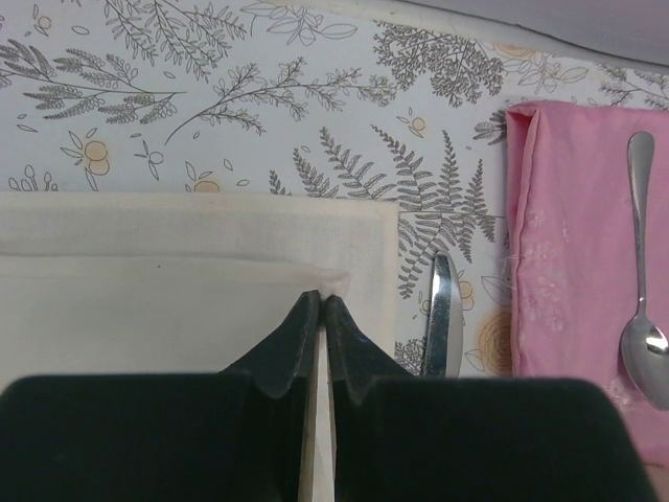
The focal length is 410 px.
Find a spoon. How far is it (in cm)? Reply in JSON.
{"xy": [644, 345], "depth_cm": 24.8}
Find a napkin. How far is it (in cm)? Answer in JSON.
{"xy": [570, 196], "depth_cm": 23.6}
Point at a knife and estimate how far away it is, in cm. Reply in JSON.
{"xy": [442, 360], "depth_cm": 23.5}
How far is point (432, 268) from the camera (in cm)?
23.6
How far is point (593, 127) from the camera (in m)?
0.242
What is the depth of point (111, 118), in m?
0.207
